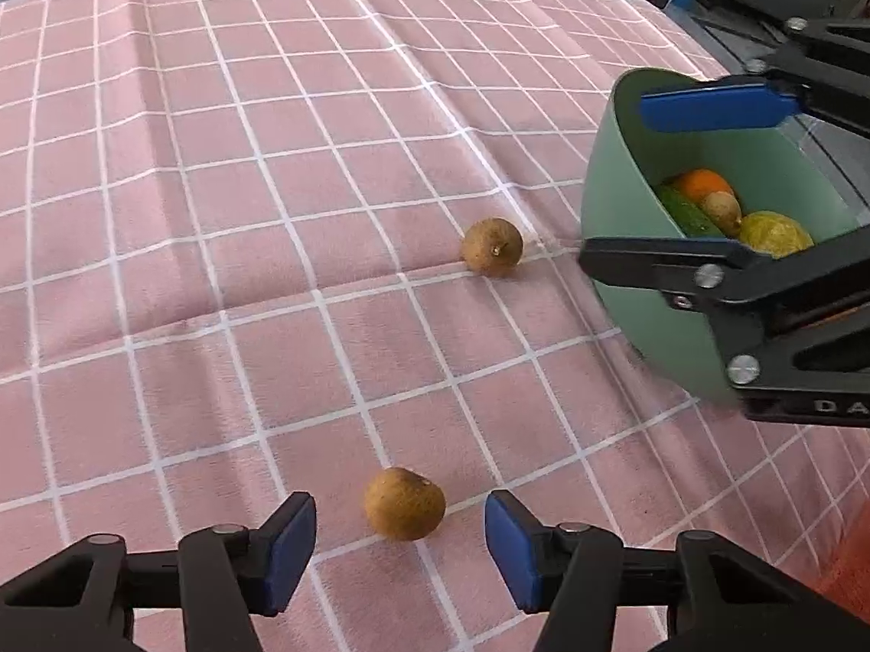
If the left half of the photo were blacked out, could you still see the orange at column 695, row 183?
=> yes
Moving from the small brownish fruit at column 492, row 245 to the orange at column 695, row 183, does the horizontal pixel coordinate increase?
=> yes
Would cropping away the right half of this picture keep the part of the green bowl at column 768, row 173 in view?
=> no
